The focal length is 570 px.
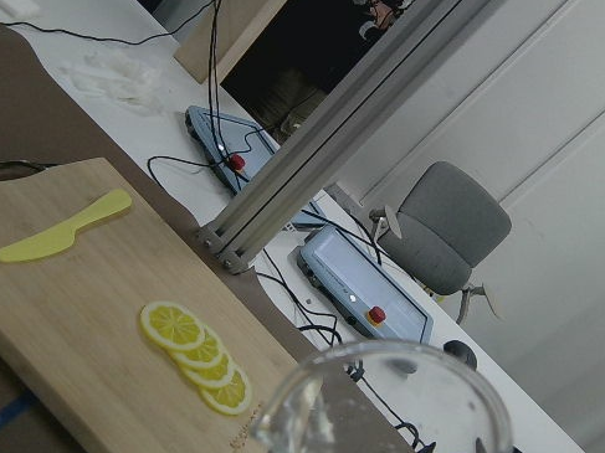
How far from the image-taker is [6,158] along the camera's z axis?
1.814ft

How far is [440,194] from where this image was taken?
6.838ft

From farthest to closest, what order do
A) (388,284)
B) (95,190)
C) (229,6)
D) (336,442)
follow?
1. (229,6)
2. (388,284)
3. (95,190)
4. (336,442)

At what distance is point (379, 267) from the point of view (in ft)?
3.838

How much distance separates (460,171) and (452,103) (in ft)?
1.441

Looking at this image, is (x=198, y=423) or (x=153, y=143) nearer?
(x=198, y=423)

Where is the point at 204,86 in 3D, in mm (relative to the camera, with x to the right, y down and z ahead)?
(-221, -317, 1296)

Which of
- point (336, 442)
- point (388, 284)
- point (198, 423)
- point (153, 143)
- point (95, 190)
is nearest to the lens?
point (336, 442)

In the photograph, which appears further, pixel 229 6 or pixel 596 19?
pixel 596 19

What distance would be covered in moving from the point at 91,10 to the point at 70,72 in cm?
29.6

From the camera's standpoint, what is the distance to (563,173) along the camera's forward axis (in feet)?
7.616

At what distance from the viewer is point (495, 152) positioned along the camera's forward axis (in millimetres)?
2382

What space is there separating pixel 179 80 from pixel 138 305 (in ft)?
2.693

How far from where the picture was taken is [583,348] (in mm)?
2518

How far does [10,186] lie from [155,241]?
0.141 m

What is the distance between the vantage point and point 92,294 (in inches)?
19.07

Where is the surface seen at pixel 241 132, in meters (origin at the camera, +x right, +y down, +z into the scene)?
(-0.125, -0.195, 1.184)

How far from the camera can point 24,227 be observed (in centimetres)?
48.3

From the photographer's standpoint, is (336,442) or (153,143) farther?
(153,143)

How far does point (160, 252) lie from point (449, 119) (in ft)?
6.642

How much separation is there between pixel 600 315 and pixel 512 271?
0.417m

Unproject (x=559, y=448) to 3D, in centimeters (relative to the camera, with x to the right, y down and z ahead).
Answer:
(56.2, 48.6, 124.9)

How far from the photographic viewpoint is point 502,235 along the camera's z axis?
2169mm
